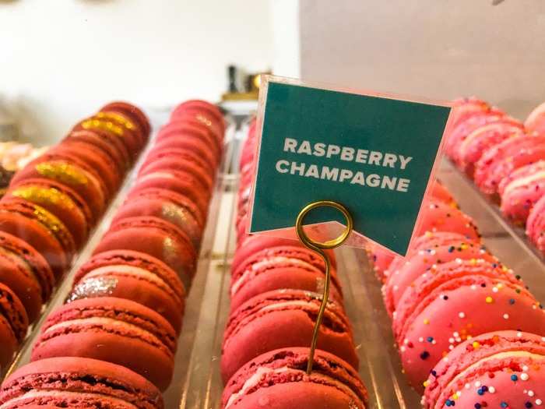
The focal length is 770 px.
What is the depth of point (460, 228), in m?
0.327
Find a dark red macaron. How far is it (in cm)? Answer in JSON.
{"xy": [113, 336], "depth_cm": 25.7}
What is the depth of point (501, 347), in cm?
24.5
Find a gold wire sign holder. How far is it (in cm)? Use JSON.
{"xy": [325, 256], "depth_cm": 22.5}
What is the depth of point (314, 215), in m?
0.225
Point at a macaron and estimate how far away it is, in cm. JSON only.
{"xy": [459, 312], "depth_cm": 26.4}
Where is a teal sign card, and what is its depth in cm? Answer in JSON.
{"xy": [345, 160], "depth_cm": 21.7}
